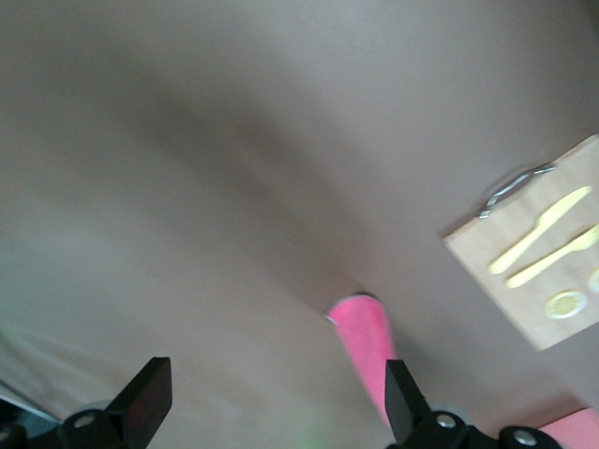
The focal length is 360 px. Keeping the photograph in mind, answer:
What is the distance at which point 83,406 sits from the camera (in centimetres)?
76.1

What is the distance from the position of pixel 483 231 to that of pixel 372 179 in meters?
0.195

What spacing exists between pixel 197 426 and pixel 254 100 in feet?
2.349

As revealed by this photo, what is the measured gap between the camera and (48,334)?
0.650 meters

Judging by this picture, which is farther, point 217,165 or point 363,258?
point 363,258

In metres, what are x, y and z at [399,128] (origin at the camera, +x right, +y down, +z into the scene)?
(0.125, -0.130, 0.469)

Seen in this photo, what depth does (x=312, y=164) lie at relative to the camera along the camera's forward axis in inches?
19.38

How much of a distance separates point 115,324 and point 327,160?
473 mm

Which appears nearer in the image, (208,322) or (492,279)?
(492,279)

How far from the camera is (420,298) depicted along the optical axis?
2.026 ft

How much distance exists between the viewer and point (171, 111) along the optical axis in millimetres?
454

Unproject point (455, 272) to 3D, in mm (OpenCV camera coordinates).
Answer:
(250, 72, 590)

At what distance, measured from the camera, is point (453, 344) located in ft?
2.225

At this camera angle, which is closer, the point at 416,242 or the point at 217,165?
the point at 217,165

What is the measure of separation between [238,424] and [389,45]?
0.788 meters

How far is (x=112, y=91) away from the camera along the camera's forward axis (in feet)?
1.443

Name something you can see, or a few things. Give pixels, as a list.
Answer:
- cloth (365, 341)

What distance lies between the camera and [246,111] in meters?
0.455
